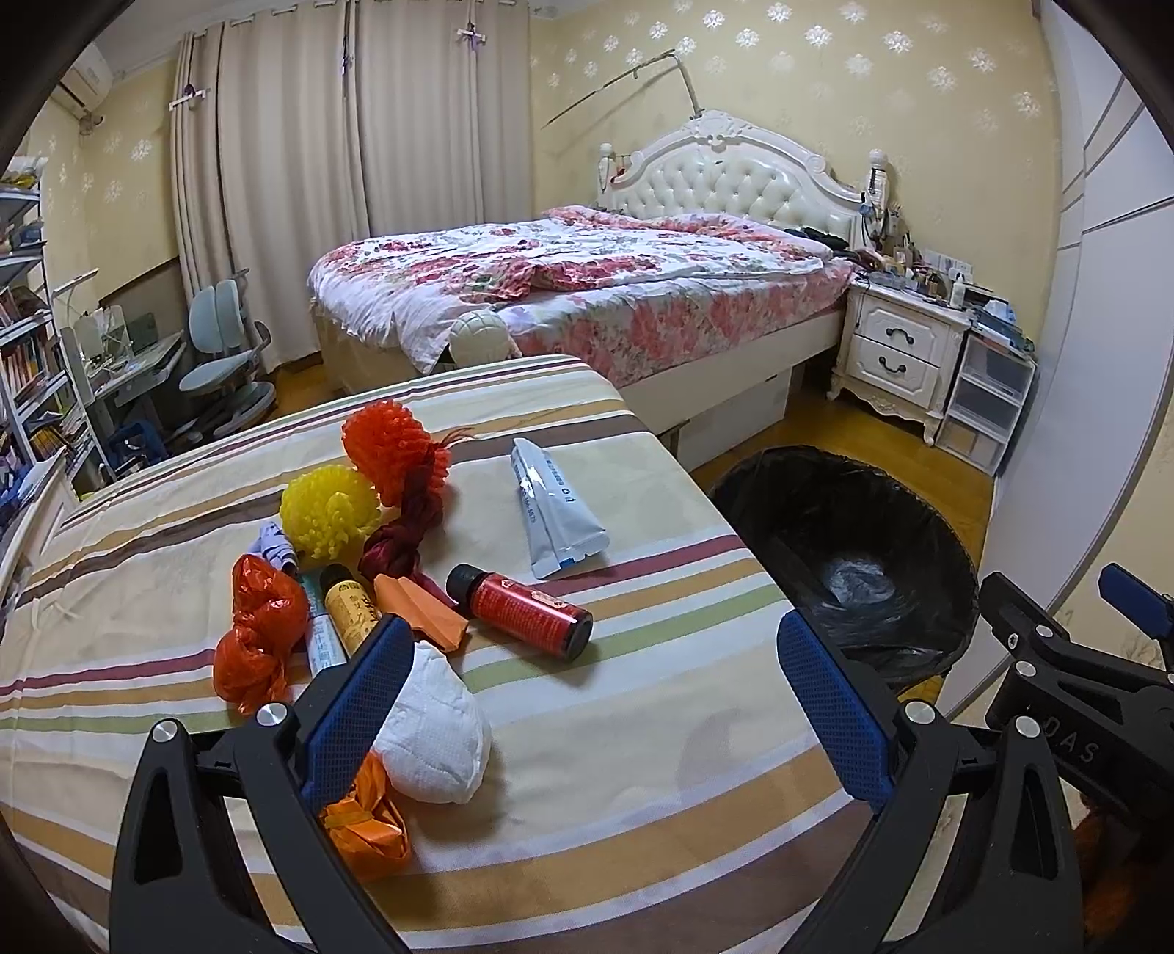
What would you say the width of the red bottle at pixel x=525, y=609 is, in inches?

Best guess: 0.9 inches.

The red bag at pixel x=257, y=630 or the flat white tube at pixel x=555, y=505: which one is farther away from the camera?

Farther: the flat white tube

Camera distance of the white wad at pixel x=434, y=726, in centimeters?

That's 12.9 centimeters.

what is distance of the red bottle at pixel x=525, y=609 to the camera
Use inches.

The camera is 7.2 inches from the red bottle at pixel x=525, y=609.

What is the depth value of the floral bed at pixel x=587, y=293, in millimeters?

The floral bed at pixel x=587, y=293 sits about 790 millimeters away.

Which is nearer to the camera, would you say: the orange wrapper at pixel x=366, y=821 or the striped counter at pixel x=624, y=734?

I'd say the orange wrapper.

